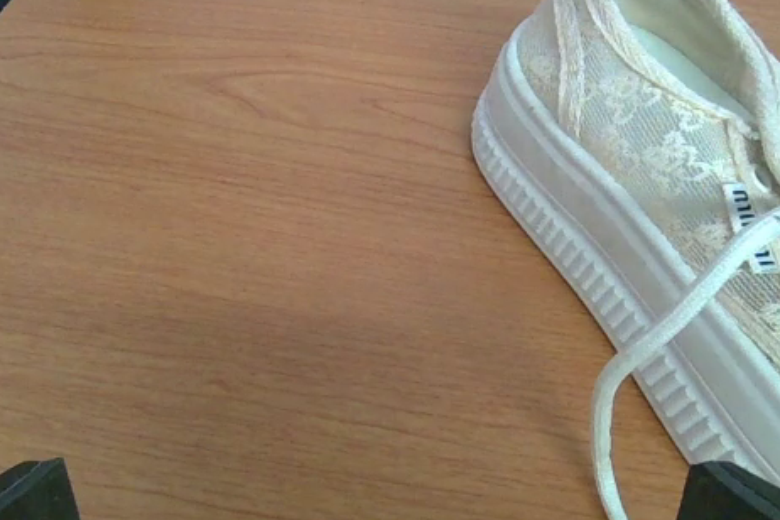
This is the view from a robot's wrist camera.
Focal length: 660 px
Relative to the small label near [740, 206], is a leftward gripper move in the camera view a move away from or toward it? away from
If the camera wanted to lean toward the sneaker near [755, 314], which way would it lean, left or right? right
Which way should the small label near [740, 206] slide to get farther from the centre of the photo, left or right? right
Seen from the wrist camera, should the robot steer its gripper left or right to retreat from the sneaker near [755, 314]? left
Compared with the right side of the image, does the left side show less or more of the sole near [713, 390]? less
